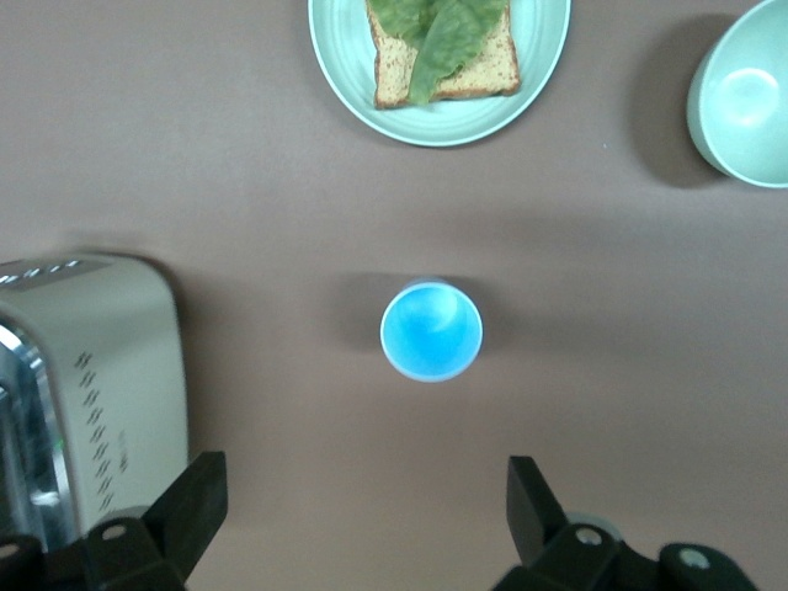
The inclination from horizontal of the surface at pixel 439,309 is 10°.
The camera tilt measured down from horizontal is 77°.
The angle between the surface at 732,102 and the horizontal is 4°.
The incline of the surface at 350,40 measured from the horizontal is 11°.
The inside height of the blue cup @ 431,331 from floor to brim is 0.075 metres.
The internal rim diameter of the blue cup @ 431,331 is 0.070 metres.
